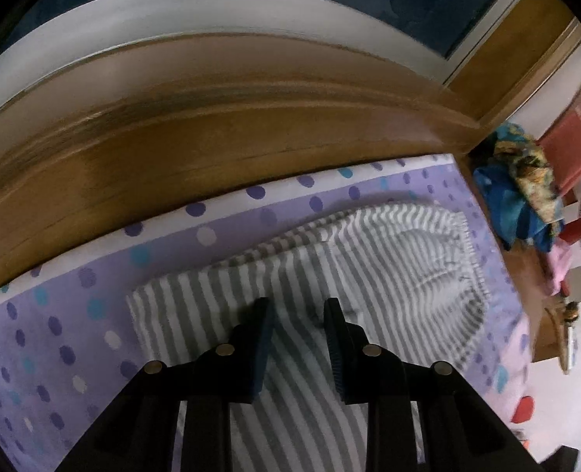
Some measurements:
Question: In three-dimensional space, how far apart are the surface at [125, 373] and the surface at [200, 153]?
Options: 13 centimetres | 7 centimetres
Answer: 13 centimetres

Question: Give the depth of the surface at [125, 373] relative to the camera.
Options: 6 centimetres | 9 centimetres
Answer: 9 centimetres

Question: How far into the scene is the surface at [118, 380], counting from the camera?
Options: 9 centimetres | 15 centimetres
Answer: 9 centimetres

